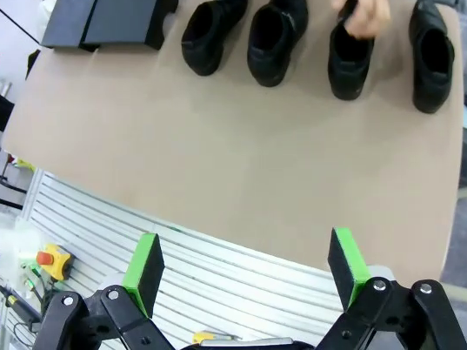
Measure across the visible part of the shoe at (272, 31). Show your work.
Actual size ~ 9.0 cm
Opposite edges: (252, 22), (296, 42)
Size in the image = sqrt((296 - 252)**2 + (42 - 22)**2) = 48 px
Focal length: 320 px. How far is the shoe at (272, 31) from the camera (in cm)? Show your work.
Distance from the camera = focal length * actual size / size in the image = 320 * 9.0 / 48 = 60.0 cm
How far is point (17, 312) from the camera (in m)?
0.71
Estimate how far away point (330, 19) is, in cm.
62.5
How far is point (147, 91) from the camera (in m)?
0.69
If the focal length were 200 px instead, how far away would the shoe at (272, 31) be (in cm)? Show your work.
Distance from the camera = focal length * actual size / size in the image = 200 * 9.0 / 48 = 37.5 cm
